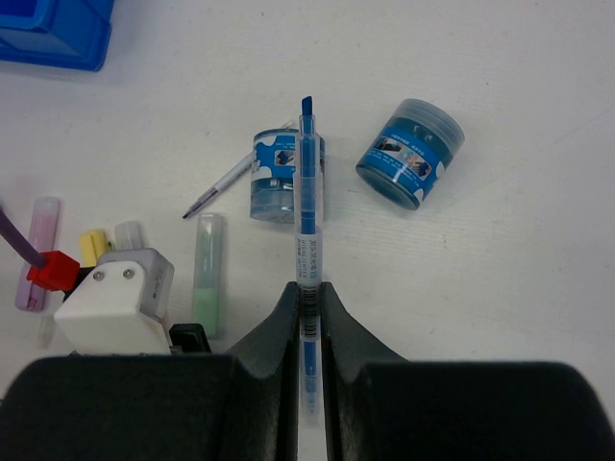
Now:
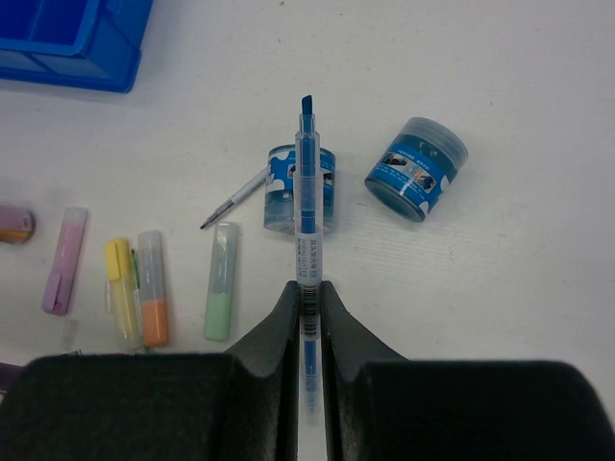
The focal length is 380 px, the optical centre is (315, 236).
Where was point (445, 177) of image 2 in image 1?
[440, 162]
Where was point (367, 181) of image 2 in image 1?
[359, 167]
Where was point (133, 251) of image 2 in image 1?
[110, 243]
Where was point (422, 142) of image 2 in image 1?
[416, 126]
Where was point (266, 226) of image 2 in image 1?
[253, 216]
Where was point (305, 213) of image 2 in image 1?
moved
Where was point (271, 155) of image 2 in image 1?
[256, 140]
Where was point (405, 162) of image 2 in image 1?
[399, 148]
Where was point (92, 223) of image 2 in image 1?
[66, 213]
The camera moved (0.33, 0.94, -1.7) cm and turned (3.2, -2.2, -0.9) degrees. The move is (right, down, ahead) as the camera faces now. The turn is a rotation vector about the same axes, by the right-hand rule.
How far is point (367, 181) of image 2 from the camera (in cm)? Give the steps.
Same point in image 1: (359, 167)
Lens distortion: small
Without the rotation = (359, 167) rotated by (-3.2, 2.2, 0.9) degrees = (374, 189)
Disparity in y = 189 − 181 = 8 px, too small to triangulate
Depth by eye ≈ 33.5 cm
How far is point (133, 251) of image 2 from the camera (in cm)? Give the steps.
Same point in image 1: (110, 243)
Lens distortion: small
Without the rotation = (110, 243) rotated by (-3.2, 2.2, 0.9) degrees = (128, 261)
Disparity in y = 261 − 251 = 10 px
Pixels from centre = 261 − 236 = 25 px
Depth = (focal length × move down − pixels from centre × move ahead) ÷ disparity = (380 × 0.94 − 25 × (-1.7)) ÷ 10 = (357.2 − (-42.5)) ÷ 10 = 399.7 ÷ 10 = 40.0 cm
